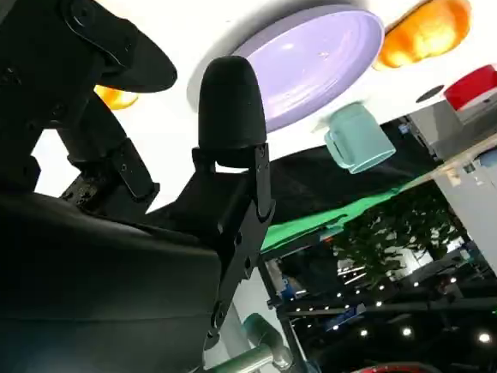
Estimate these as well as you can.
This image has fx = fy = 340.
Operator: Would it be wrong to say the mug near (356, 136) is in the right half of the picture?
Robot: no
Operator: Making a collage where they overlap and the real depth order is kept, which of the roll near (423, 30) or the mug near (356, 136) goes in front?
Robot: the roll
